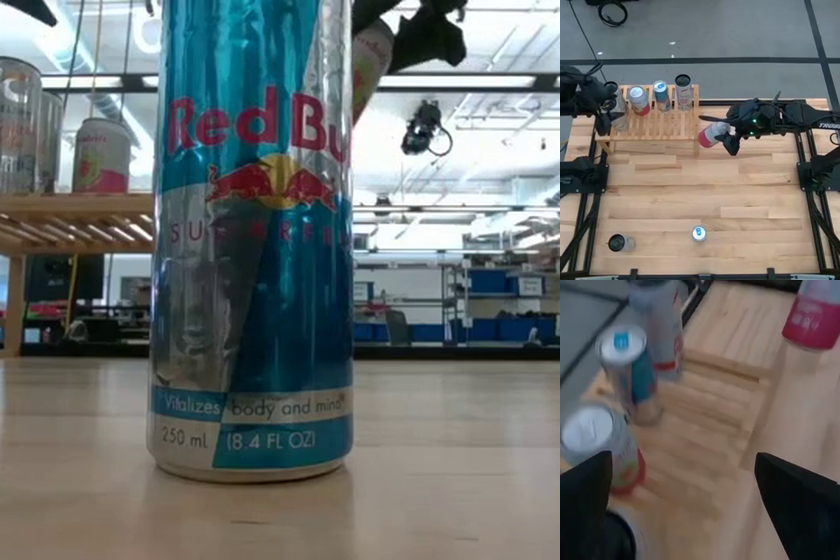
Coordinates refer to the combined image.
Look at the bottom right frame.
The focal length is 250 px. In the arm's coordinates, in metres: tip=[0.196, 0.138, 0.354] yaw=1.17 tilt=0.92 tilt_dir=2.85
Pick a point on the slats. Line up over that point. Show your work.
Slats: at (712, 413)
Where the gripper would land: (703, 535)
Offset right in the image ≈ 0.024 m
Offset up in the image ≈ 0.150 m
Image right, in the arm's axes = (cos(yaw), sin(yaw)) = (cos(1.17), sin(1.17)) = (0.390, 0.921)
Image up, in the arm's axes = (-sin(yaw), cos(yaw)) = (-0.921, 0.390)
Move = offset right × image right + offset up × image up = 0.024 × (0.390, 0.921) + 0.150 × (-0.921, 0.390) = (-0.129, 0.081) m
Target = tip + move = (0.196, 0.138) + (-0.129, 0.081) = (0.067, 0.219) m
Length of the move = √((-0.129)² + 0.081²) = 0.152 m
Lined up already (within 0.02 m)? 0.152 ≥ 0.02, so no
